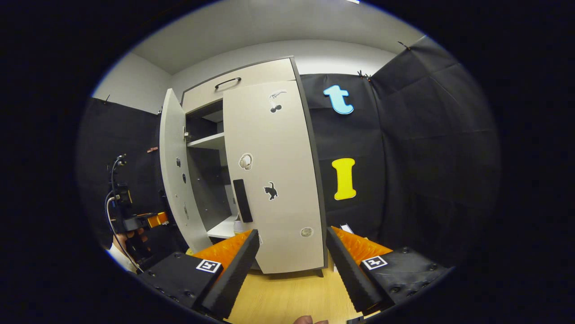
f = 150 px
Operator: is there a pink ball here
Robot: no
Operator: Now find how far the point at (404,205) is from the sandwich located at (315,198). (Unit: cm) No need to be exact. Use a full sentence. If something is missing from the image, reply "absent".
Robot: absent
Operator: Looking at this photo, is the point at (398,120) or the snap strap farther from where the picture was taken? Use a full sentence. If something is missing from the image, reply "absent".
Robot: absent
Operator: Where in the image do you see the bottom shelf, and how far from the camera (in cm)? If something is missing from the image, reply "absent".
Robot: (223,228), 56 cm
